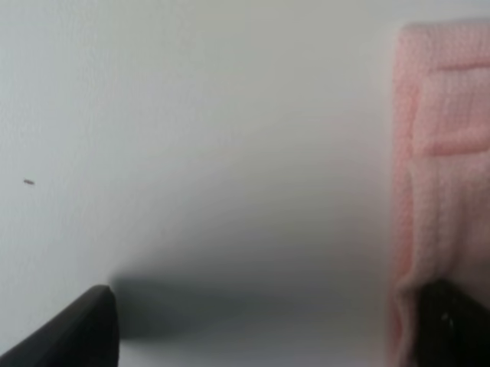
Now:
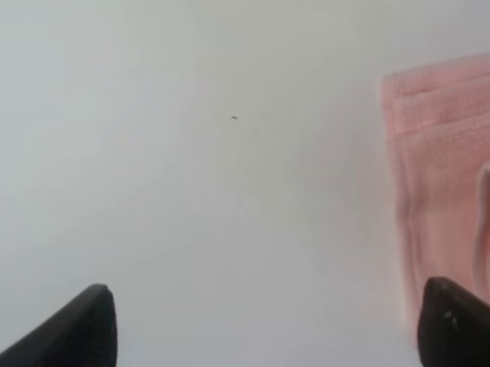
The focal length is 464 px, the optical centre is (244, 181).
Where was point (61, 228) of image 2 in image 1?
out of view
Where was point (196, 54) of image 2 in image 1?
out of view
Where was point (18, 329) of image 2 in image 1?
out of view
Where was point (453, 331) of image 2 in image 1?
on the gripper
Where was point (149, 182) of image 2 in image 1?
out of view
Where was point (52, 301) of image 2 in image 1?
out of view
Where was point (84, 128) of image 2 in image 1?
out of view
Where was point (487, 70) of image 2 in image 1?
out of view
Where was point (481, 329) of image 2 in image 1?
on the gripper
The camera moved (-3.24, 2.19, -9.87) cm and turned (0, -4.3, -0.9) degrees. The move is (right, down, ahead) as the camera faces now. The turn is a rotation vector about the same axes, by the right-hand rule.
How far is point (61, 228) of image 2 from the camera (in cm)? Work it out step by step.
Match in image 1: out of view, so can't triangulate
Estimated depth ~ 22.0 cm
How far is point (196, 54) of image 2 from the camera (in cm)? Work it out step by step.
Match in image 1: out of view, so can't triangulate
Estimated depth ~ 19.4 cm
